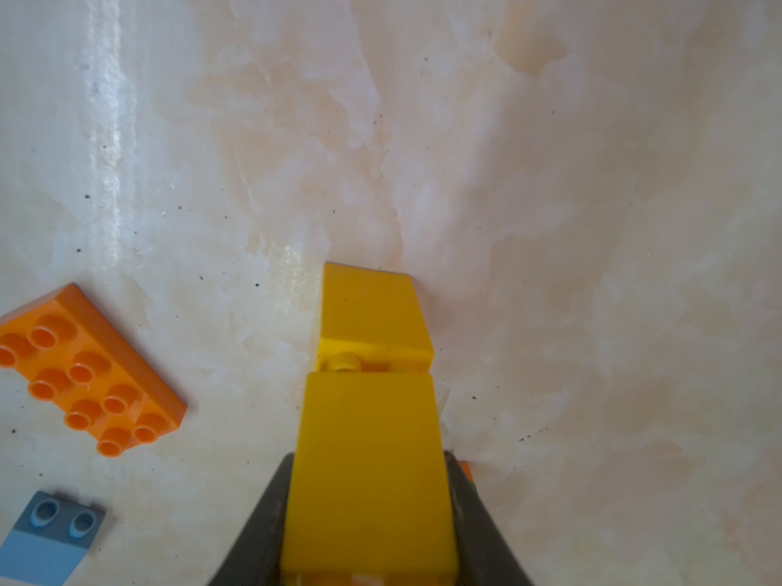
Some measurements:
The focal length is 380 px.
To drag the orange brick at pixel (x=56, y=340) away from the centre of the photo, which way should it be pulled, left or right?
Left.
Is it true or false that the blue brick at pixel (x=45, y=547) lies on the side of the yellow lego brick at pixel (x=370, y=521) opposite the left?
False.
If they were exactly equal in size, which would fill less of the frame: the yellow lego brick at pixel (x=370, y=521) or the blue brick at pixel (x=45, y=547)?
The blue brick.
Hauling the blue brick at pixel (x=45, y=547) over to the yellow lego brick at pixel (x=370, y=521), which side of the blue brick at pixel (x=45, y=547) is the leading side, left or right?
Right.
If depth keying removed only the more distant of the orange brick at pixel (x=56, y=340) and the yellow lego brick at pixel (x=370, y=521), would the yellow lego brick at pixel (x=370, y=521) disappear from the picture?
No.
